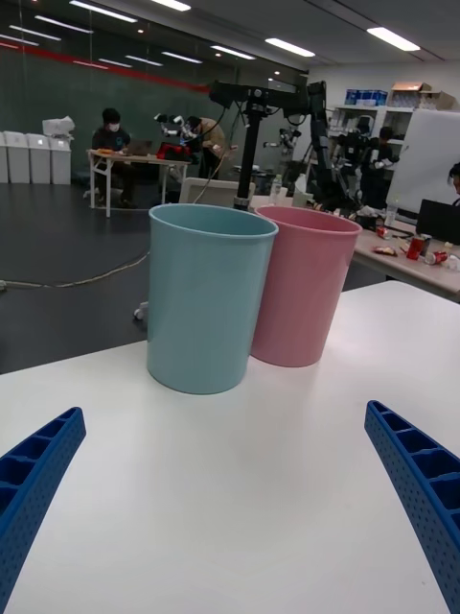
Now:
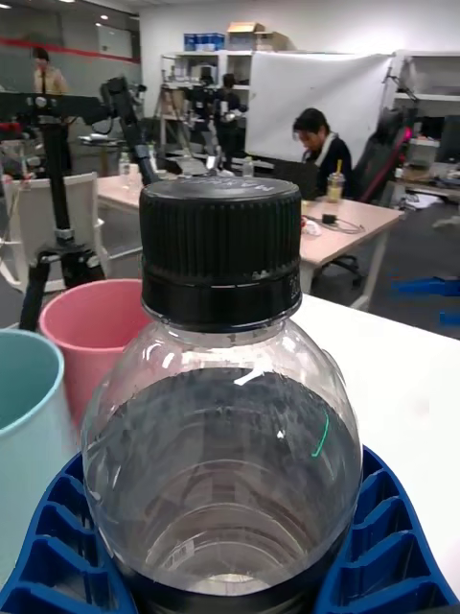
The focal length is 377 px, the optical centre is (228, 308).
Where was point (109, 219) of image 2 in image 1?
hidden
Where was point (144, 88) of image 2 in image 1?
[298, 134]
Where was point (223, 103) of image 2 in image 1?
[375, 151]
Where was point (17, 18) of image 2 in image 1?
[208, 70]
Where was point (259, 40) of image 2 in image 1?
[423, 99]
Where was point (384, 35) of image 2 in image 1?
out of view
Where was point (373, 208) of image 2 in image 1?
out of view
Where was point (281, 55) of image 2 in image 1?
[444, 113]
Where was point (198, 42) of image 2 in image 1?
[360, 97]
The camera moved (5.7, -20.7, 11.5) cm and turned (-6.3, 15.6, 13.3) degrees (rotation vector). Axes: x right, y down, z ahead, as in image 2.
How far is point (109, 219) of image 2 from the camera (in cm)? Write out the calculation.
Same point in image 1: hidden, so can't triangulate
Estimated depth ≈ 424.8 cm
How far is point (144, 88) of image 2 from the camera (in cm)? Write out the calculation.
Same point in image 1: (298, 134)
Lens distortion: small
Without the rotation = (298, 134) rotated by (6.3, -15.6, -13.3) degrees = (147, 80)
Shift in y = 80 − 88 = -8 px, too small to triangulate
Estimated depth ≈ 722.4 cm
